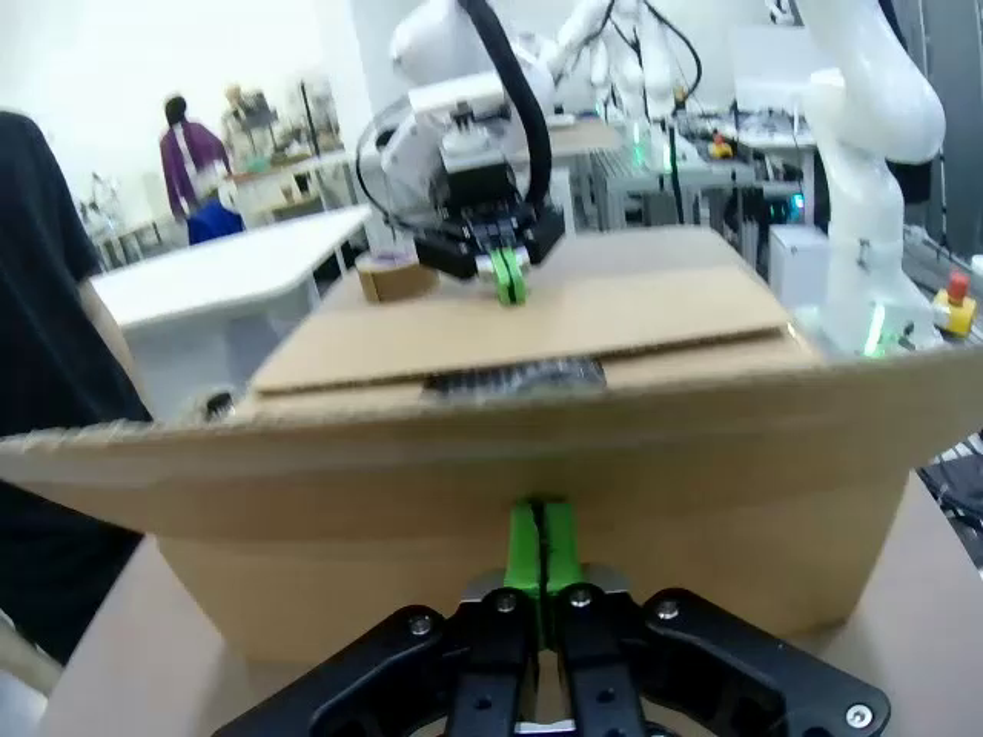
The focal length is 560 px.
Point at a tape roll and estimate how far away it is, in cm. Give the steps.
Pixel: (390, 280)
Endpoints: (360, 277), (436, 277)
Size in pixels = 436 − 360 = 76 px
True size ≈ 10.7 cm
Distance from the camera = focal length × true size / size in pixels = 560 × 10.7 / 76 = 78.8 cm
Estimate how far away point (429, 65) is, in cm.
49.3
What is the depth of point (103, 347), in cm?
51.8
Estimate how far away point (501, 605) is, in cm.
10.8
